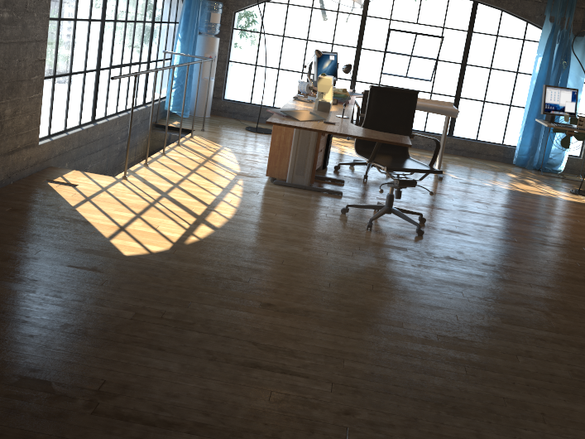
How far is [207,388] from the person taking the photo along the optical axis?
2.85 meters

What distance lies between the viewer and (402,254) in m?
4.89

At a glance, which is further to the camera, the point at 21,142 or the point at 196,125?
the point at 196,125

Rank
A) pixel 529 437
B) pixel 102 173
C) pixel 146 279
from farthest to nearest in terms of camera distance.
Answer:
1. pixel 102 173
2. pixel 146 279
3. pixel 529 437

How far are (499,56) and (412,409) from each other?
18059mm

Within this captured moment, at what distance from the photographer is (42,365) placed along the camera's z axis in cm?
283

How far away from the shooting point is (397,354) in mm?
3404

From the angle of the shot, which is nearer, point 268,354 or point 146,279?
point 268,354

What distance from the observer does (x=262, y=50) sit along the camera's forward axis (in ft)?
79.6

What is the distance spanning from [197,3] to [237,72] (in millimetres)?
16646

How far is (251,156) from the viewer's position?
731cm

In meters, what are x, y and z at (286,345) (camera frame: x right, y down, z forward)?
(-0.03, 0.56, 3.31)

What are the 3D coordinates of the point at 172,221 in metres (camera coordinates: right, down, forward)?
(-0.79, 0.01, 4.83)

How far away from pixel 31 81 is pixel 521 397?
12.6 feet

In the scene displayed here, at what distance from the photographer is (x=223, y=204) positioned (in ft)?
17.8

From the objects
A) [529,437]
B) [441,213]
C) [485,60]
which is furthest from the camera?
[485,60]

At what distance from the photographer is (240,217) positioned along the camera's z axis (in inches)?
203

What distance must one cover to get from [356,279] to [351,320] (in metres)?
0.62

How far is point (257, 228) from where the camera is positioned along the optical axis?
16.3ft

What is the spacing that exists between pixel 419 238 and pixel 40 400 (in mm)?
3317

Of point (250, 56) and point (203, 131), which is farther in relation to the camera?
point (250, 56)

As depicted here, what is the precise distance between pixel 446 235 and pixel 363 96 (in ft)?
6.39

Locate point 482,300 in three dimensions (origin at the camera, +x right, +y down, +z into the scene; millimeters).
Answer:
(1099, 462, 4271)
